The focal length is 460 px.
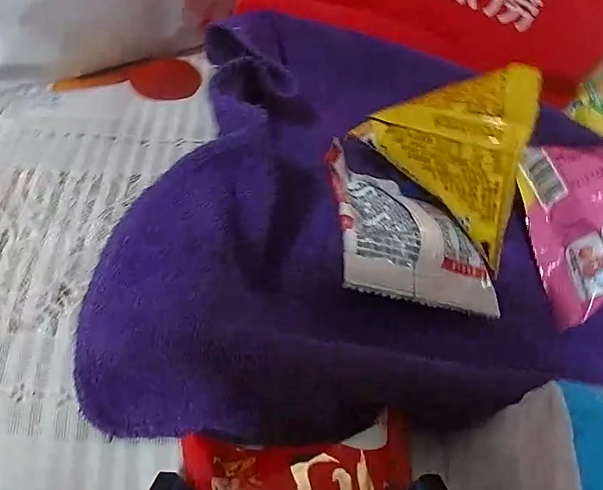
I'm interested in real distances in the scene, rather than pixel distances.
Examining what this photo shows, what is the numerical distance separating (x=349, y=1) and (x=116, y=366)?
0.223 metres

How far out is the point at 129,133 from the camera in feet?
0.639

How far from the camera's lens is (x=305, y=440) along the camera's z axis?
0.109 metres

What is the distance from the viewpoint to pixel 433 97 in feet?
0.507

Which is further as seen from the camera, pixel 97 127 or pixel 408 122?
pixel 97 127

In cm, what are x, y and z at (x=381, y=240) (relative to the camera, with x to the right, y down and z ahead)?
(2.6, -0.2, 15.0)

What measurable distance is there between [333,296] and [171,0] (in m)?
0.191

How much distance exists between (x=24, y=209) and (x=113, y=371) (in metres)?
0.093

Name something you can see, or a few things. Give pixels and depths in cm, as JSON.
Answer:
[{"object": "white packet", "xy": [409, 239], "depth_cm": 15.4}, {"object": "yellow triangular pack", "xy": [462, 149], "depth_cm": 14.5}, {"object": "purple towel", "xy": [226, 291], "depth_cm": 11.3}]

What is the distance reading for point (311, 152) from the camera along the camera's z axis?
206mm

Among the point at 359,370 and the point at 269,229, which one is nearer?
the point at 359,370

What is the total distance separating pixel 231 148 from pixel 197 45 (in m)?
0.165

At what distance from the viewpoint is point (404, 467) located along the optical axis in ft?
0.349

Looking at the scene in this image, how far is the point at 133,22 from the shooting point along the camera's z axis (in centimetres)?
21.3

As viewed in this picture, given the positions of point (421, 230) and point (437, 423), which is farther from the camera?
point (421, 230)

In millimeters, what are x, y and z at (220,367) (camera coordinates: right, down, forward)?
(-19, 28, 102)

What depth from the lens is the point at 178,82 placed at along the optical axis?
23.1 centimetres

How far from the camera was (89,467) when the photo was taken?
0.344 feet
